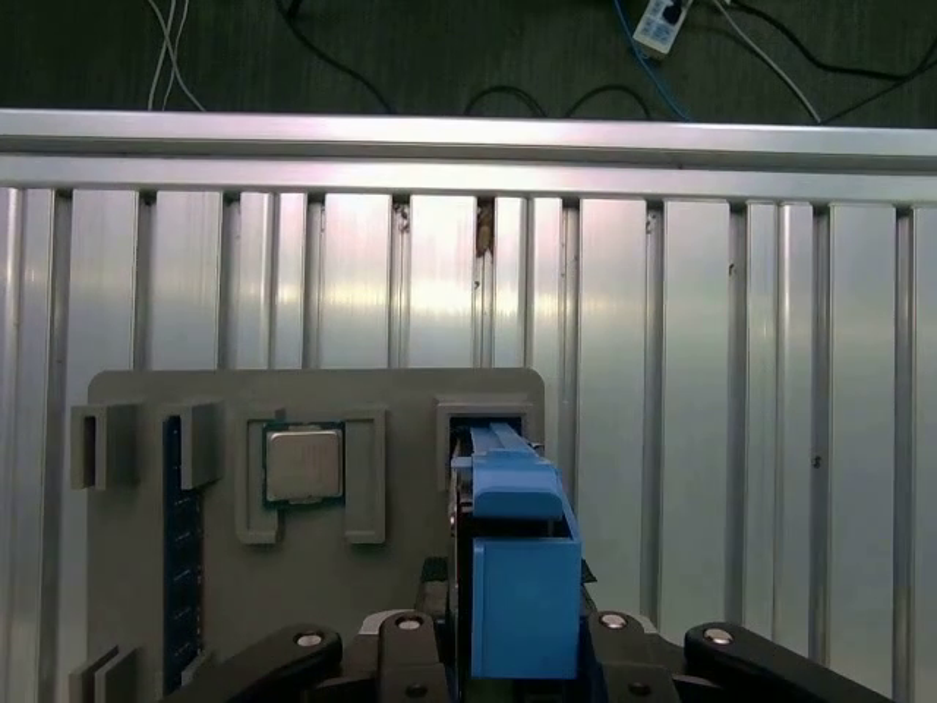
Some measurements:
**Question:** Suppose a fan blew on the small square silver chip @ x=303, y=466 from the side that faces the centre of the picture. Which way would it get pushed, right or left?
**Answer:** Left

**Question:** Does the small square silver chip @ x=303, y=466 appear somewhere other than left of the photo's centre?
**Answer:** No

